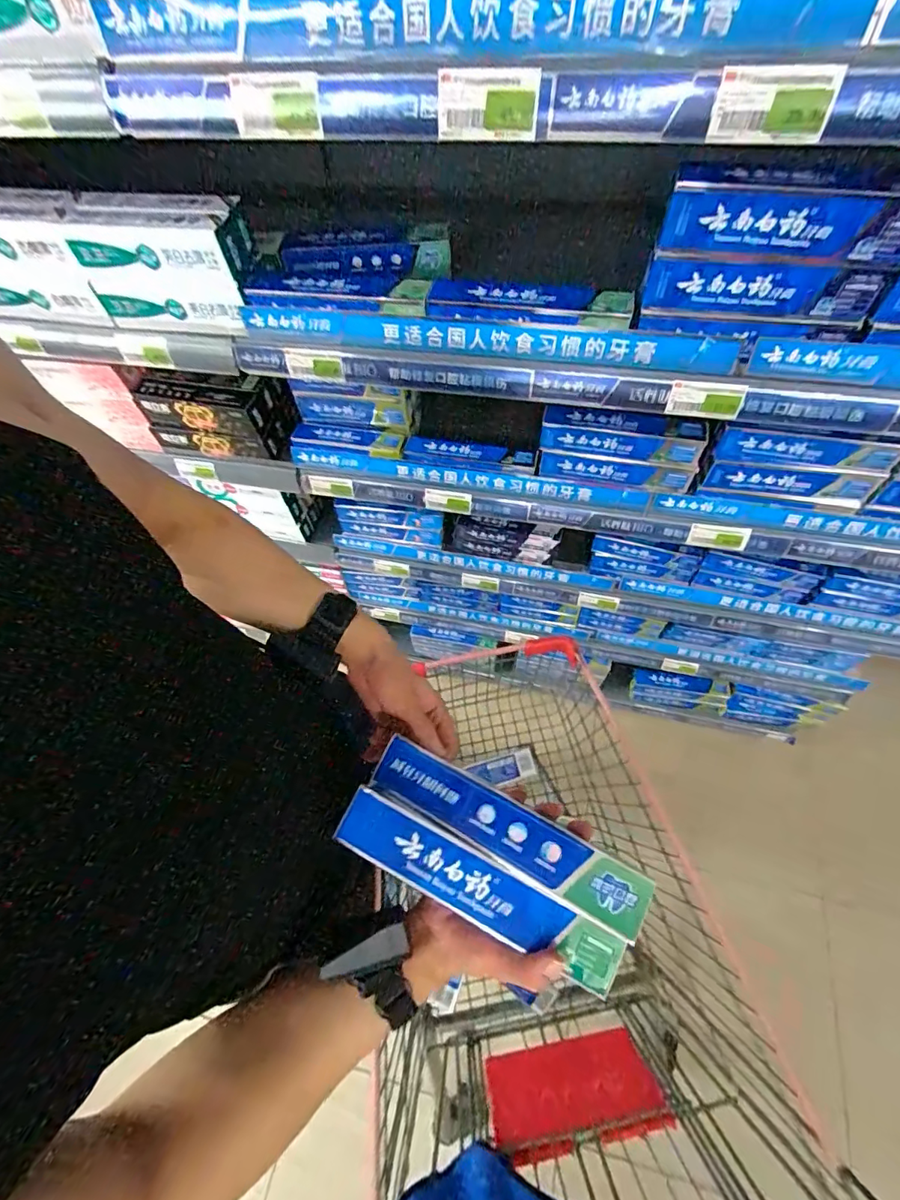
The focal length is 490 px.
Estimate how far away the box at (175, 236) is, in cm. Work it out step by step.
Edges: (75, 220), (252, 246)
True size ≈ 21.2 cm
Size in the image = √((252 − 75)² + (246 − 220)²) = 179 px
Distance from the camera = focal length × true size / size in the image = 490 × 21.2 / 179 = 58.0 cm
